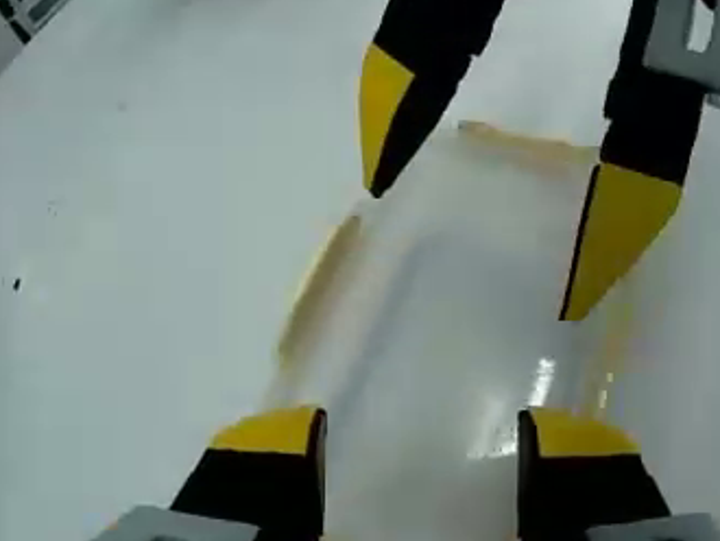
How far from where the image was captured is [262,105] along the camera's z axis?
1.121 feet

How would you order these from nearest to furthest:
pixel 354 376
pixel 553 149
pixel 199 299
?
pixel 354 376 < pixel 553 149 < pixel 199 299

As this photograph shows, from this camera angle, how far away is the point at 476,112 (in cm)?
28.0

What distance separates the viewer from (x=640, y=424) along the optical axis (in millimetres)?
179

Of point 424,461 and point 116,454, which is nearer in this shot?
point 424,461

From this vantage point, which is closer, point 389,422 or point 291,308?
point 389,422

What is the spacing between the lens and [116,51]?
1.595ft

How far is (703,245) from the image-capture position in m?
0.201

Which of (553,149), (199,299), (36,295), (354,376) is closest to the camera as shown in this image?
(354,376)

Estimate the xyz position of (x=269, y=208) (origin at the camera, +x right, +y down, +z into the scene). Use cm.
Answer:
(-5.9, -3.9, 29.3)

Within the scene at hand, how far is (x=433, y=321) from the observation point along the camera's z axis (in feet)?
0.757

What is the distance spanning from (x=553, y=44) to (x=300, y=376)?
284mm

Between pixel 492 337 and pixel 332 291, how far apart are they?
0.292 ft

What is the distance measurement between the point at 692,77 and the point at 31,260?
18.54 inches

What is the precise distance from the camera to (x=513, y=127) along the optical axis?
268 millimetres

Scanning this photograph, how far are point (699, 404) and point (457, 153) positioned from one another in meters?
0.200

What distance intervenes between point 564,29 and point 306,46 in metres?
0.216

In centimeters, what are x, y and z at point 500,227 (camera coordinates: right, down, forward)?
(7.6, -2.2, 24.2)

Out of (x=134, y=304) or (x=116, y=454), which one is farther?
(x=134, y=304)

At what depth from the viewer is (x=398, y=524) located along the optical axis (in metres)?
0.193

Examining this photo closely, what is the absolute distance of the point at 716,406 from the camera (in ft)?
0.550

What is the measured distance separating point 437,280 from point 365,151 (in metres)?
0.110

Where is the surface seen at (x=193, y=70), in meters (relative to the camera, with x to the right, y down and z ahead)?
(-0.168, -0.185, 0.399)
